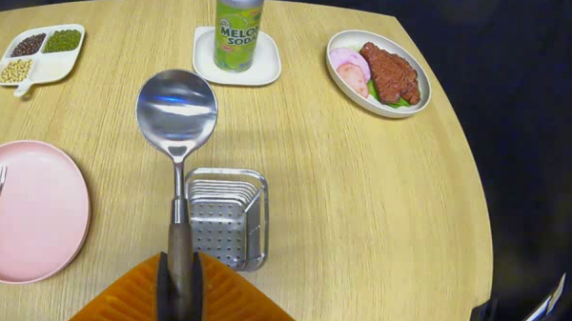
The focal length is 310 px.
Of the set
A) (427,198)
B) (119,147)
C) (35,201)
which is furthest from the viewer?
(427,198)

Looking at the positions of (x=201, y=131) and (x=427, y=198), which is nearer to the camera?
(x=201, y=131)

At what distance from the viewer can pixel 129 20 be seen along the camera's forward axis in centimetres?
48.7

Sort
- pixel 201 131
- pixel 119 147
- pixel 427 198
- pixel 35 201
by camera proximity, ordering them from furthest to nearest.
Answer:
pixel 427 198 → pixel 119 147 → pixel 35 201 → pixel 201 131

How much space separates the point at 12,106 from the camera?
1.105 ft

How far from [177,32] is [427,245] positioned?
0.565m

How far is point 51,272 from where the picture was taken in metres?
0.242

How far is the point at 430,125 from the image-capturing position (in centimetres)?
49.4

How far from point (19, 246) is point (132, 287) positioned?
0.968 ft

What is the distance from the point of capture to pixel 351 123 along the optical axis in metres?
0.458

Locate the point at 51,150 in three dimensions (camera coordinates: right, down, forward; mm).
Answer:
(-284, -9, 304)

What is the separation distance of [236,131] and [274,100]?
0.085 meters

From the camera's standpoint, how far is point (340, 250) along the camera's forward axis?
362 millimetres

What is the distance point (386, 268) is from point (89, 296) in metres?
0.350

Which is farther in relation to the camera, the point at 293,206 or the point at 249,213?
the point at 293,206

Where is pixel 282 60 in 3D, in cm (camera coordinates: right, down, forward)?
(0.2, -18.7, 49.7)

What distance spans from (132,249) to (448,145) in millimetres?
498

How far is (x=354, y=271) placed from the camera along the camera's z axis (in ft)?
1.155

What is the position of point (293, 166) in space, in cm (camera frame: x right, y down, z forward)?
(1.0, 0.9, 40.3)

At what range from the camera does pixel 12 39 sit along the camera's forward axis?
39.9 centimetres

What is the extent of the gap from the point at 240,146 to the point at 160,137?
9.77 inches

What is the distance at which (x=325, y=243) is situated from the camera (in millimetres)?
362

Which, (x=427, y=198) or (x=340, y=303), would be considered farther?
(x=427, y=198)
